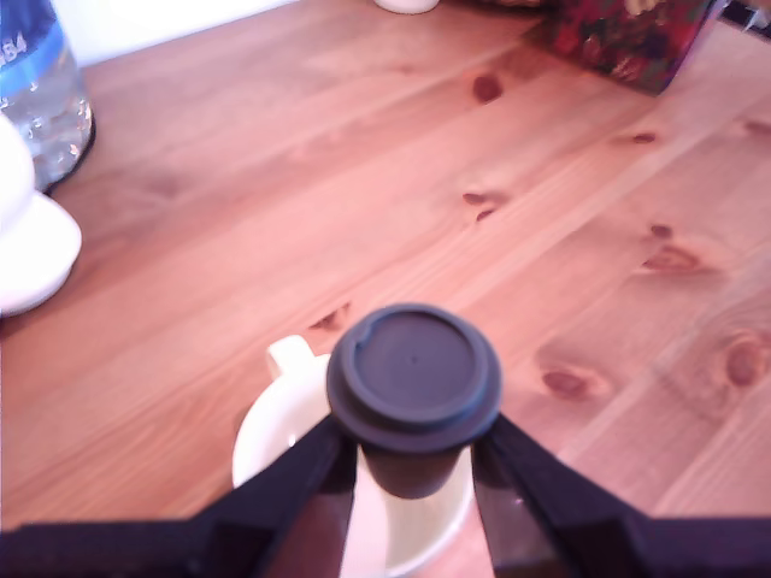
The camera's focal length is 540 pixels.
Input: I'm curious how wide the coffee capsule at <413, 377> is.
A. 3.5 cm B. 7.3 cm
Output: A.
Input: Which sits in front relative to the camera, the wooden table at <577, 180> or the coffee capsule at <413, 377>?
A. the wooden table B. the coffee capsule
Output: B.
